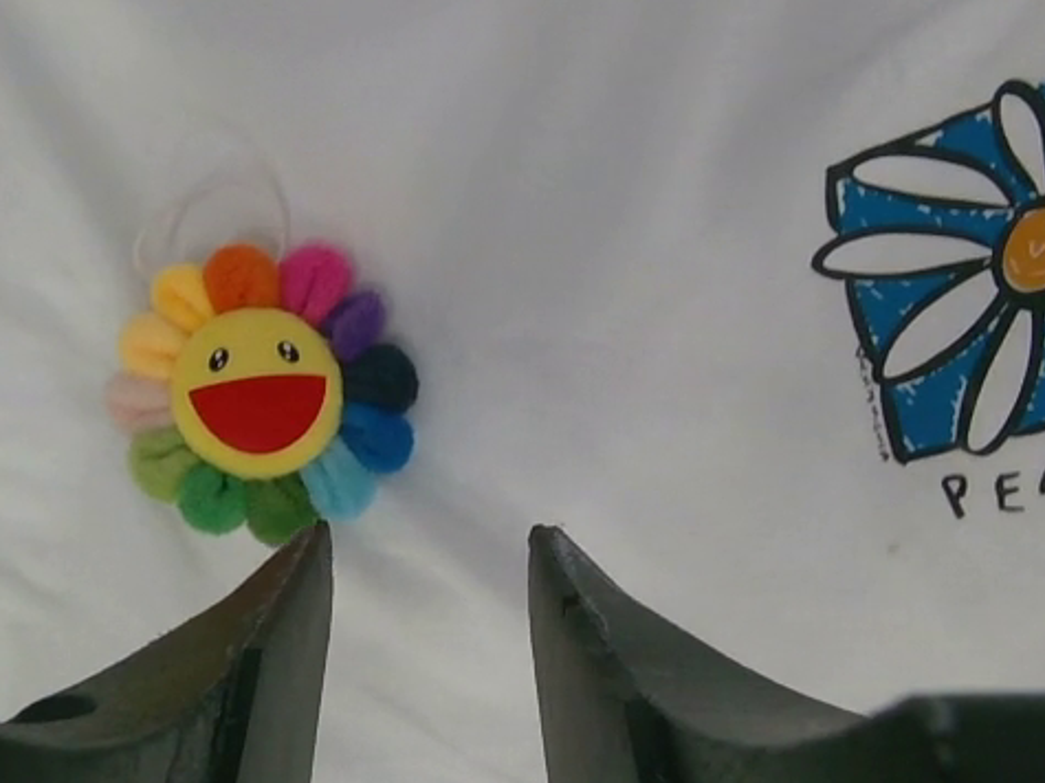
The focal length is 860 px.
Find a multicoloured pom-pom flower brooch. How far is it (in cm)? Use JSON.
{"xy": [262, 394], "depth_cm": 19.9}
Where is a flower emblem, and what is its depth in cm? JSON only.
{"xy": [982, 251], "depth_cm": 17.7}
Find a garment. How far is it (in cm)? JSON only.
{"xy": [575, 130], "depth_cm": 18.9}
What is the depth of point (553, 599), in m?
0.124
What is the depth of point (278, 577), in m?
0.120
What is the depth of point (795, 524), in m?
0.196
